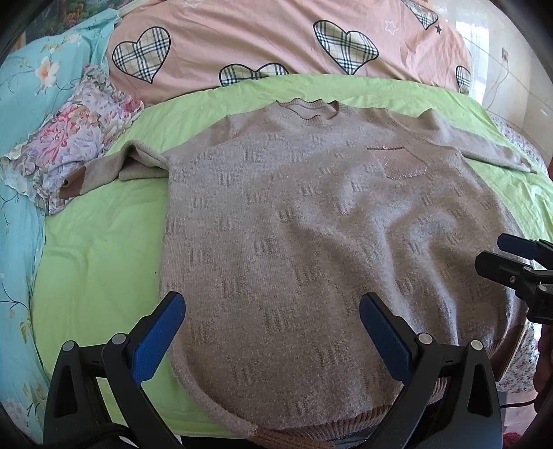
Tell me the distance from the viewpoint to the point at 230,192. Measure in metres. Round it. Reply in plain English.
The photo places the point at 230,192 at a depth of 0.25 m.

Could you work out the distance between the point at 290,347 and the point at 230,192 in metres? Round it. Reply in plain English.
The Euclidean distance from the point at 290,347 to the point at 230,192 measures 0.19 m.

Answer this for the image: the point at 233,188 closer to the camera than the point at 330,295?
no

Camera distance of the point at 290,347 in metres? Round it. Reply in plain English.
The estimated depth of the point at 290,347 from the camera is 0.14 m.

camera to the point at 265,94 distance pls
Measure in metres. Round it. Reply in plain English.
Measured from the camera, the point at 265,94 is 0.45 m away.

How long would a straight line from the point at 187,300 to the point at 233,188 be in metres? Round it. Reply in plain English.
The estimated distance from the point at 233,188 to the point at 187,300 is 0.15 m.

